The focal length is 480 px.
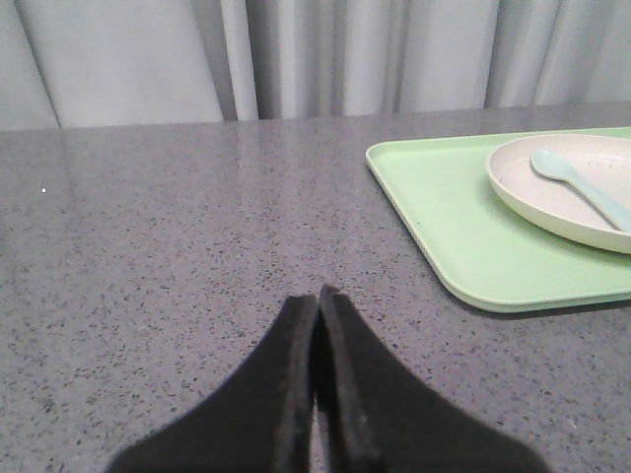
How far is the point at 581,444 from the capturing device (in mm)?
215

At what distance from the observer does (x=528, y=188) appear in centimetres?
42.7

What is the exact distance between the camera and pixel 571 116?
0.614m

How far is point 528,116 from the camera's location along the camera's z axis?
619 mm

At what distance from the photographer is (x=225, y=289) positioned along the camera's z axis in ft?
1.035

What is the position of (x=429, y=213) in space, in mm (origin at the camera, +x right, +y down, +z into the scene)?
(93, -1, 399)

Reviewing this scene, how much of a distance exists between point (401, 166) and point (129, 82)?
0.338 m

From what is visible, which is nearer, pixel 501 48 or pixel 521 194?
pixel 521 194

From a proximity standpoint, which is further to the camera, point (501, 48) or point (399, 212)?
point (501, 48)

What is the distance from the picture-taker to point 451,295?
12.13 inches

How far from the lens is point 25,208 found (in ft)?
1.378

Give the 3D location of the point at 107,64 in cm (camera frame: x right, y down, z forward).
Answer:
(-24.1, -17.3, 56.3)

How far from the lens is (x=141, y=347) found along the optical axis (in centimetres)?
27.0

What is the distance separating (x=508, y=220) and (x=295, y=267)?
0.581ft

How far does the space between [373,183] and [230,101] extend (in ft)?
0.845

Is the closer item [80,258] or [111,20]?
[80,258]

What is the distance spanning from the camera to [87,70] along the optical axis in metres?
0.564

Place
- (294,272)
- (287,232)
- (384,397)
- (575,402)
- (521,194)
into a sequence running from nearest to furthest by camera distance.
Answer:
(384,397), (575,402), (294,272), (287,232), (521,194)

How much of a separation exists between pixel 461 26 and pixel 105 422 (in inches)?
22.27

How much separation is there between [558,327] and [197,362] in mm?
205

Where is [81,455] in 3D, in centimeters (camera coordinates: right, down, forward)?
(-10.2, 10.5, 21.2)

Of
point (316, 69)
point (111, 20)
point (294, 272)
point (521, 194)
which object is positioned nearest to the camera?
point (294, 272)

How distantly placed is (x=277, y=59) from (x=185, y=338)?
0.414 metres
